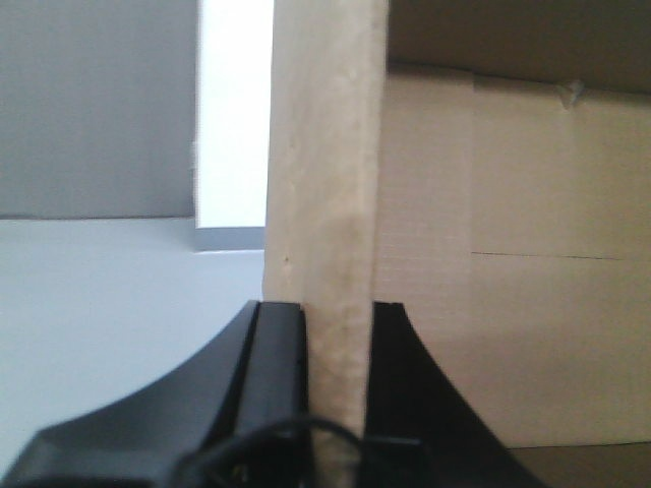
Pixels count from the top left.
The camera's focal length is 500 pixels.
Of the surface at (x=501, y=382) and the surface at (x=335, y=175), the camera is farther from the surface at (x=501, y=382).
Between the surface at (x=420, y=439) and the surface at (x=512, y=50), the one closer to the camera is the surface at (x=420, y=439).
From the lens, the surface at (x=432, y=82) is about 35 cm away.
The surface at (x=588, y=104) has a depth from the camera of 38 cm.
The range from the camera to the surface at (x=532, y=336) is 36 cm.
